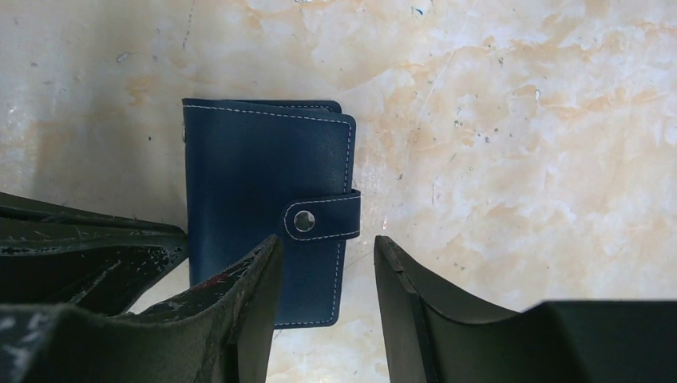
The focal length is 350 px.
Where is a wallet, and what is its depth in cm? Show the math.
Position in the image: (271, 148)
Opposite edges: (188, 215), (359, 208)
Size in pixels = sqrt((359 - 188)^2 + (215 - 208)^2) = 171 px
Actual size ≈ 7.8 cm
Depth = focal length * actual size / size in pixels = 350 * 7.8 / 171 = 16.0 cm
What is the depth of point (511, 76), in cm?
19.1
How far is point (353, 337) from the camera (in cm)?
19.9
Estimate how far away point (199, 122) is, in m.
0.146
